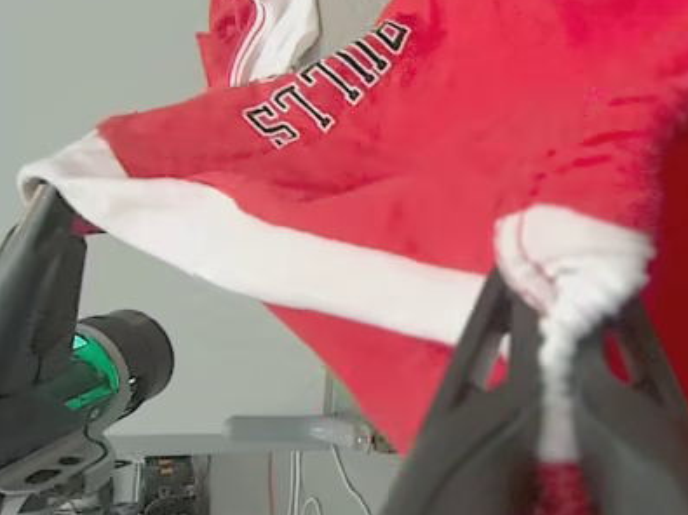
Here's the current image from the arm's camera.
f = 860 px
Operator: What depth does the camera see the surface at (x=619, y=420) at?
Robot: roughly 7.4 cm
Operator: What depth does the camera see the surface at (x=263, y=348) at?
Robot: roughly 136.9 cm
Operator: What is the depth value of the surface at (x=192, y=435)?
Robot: roughly 133.6 cm
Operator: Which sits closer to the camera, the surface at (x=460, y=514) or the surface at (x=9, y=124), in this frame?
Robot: the surface at (x=460, y=514)
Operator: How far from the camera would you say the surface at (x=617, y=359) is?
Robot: roughly 8.5 cm
